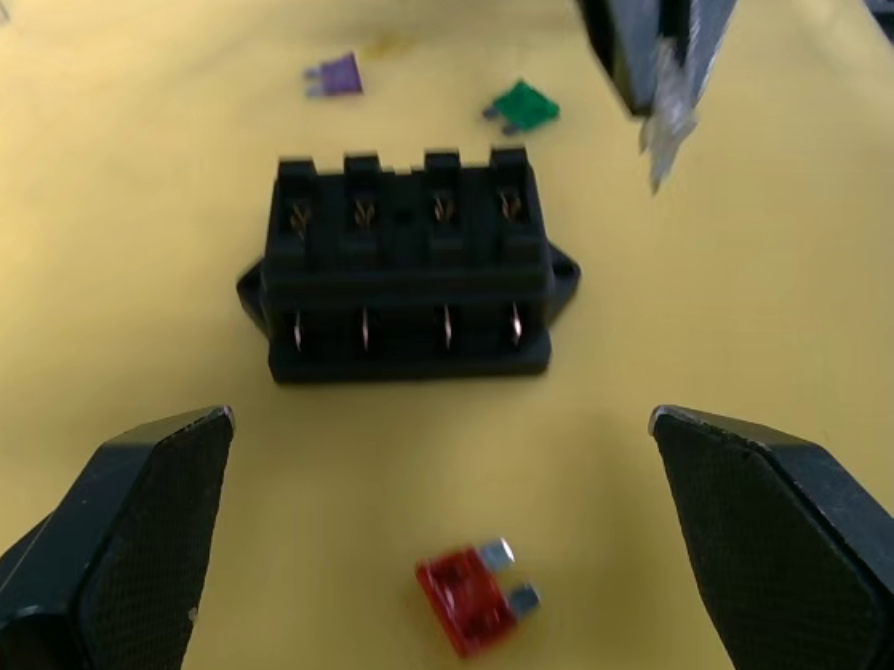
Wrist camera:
Assuming they are the same real size, which would fill more of this camera's frame, the purple fuse seen at 336,74 or the red fuse seen at 472,598? Answer: the red fuse
Is the x-value of the red fuse seen at 472,598 larger than that of the purple fuse seen at 336,74 in the image? Answer: yes
If the arm was aimed at the red fuse seen at 472,598 but stopped at the purple fuse seen at 336,74, on which side of its target did it miss, left or right? Answer: left
